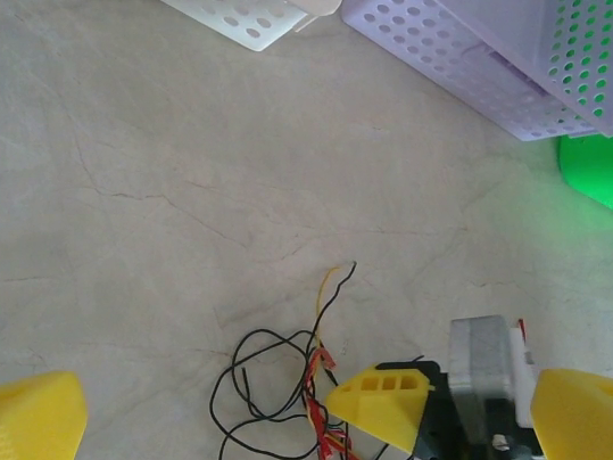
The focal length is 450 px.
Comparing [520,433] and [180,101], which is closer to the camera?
[520,433]

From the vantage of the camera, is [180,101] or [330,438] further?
[330,438]

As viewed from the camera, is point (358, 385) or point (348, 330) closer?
point (358, 385)

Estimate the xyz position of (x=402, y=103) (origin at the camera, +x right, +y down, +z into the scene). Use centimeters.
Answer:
(7.8, -10.3, 36.1)

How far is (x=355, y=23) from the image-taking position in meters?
0.327

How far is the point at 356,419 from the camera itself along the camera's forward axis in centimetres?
27.0

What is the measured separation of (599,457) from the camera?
0.075 m

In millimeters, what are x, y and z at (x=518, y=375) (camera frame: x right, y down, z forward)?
(82, 56, 173)

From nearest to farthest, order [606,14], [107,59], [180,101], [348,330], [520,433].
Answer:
[520,433] < [107,59] < [180,101] < [348,330] < [606,14]

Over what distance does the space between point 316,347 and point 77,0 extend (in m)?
0.254

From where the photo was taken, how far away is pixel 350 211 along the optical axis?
0.329 m

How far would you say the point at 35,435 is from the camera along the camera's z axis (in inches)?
3.09

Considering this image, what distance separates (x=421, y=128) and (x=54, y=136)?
0.270 meters

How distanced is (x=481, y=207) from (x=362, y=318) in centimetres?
16.5

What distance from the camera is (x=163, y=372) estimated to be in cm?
25.4

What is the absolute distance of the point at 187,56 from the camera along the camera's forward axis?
270 mm

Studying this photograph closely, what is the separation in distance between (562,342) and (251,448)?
1.158 feet

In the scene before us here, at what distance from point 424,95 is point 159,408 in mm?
307

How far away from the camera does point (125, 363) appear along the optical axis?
0.244 meters

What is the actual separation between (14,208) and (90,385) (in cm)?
9.9

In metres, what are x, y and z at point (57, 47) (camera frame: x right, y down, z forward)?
(-0.132, -0.097, 0.233)

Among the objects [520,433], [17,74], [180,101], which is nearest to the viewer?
[520,433]

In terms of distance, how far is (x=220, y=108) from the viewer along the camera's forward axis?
280mm
